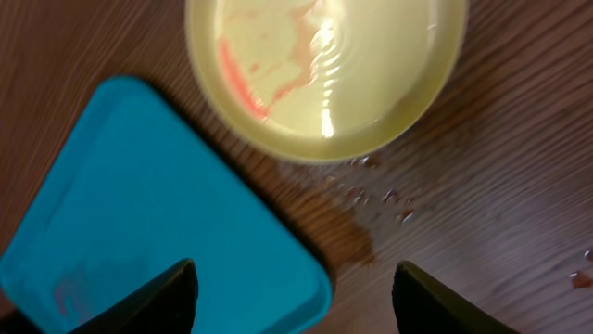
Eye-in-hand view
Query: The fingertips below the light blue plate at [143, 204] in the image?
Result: yes
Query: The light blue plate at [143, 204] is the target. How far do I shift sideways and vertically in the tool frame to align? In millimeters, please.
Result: 162 millimeters to the left, then 99 millimeters down
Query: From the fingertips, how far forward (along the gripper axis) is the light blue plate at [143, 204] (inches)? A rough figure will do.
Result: 8 inches
